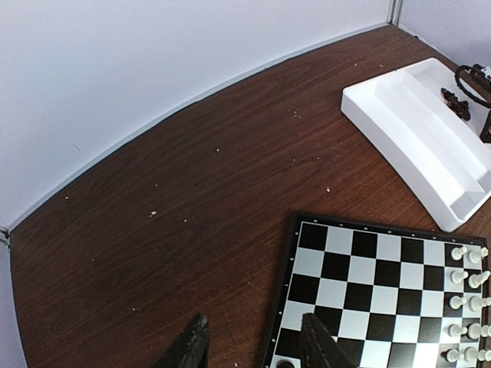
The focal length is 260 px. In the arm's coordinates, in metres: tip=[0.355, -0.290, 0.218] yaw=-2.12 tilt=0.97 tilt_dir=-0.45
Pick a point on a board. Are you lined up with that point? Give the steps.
Board: at (376, 283)
Where the gripper would land, going straight down: (279, 328)
Offset right in the image ≈ 0.113 m
Offset up in the image ≈ 0.042 m
Image right, in the arm's axes = (cos(yaw), sin(yaw)) = (cos(-2.12), sin(-2.12)) = (-0.522, -0.853)
Image up, in the arm's axes = (-sin(yaw), cos(yaw)) = (0.853, -0.522)
Move = offset right * image right + offset up * image up = 0.113 * (-0.522, -0.853) + 0.042 * (0.853, -0.522) = (-0.023, -0.118) m
Goal = tip + move = (0.355, -0.290) + (-0.023, -0.118) = (0.332, -0.408) m
Distance to move = sqrt((-0.023)^2 + (-0.118)^2) = 0.120 m
Lined up (within 0.02 m)? 0.120 >= 0.02, so no
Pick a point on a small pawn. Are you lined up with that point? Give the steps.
Small pawn: at (457, 253)
Where the gripper would land, going straight down: (279, 328)
Offset right in the image ≈ 0.233 m
Offset up in the image ≈ 0.060 m
Image right, in the arm's axes = (cos(yaw), sin(yaw)) = (cos(-2.12), sin(-2.12)) = (-0.522, -0.853)
Image up, in the arm's axes = (-sin(yaw), cos(yaw)) = (0.853, -0.522)
Move = offset right * image right + offset up * image up = 0.233 * (-0.522, -0.853) + 0.060 * (0.853, -0.522) = (-0.070, -0.230) m
Goal = tip + move = (0.355, -0.290) + (-0.070, -0.230) = (0.285, -0.520) m
Distance to move = sqrt((-0.070)^2 + (-0.230)^2) = 0.240 m
Lined up (within 0.02 m)? 0.240 >= 0.02, so no
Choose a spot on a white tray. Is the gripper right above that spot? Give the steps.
White tray: at (435, 149)
Where the gripper would land, going straight down: (279, 328)
Offset right in the image ≈ 0.266 m
Offset up in the image ≈ 0.232 m
Image right, in the arm's axes = (cos(yaw), sin(yaw)) = (cos(-2.12), sin(-2.12)) = (-0.522, -0.853)
Image up, in the arm's axes = (-sin(yaw), cos(yaw)) = (0.853, -0.522)
Move = offset right * image right + offset up * image up = 0.266 * (-0.522, -0.853) + 0.232 * (0.853, -0.522) = (0.059, -0.348) m
Goal = tip + move = (0.355, -0.290) + (0.059, -0.348) = (0.414, -0.638) m
Distance to move = sqrt(0.059^2 + (-0.348)^2) = 0.353 m
Lined up (within 0.02 m)? 0.353 >= 0.02, so no
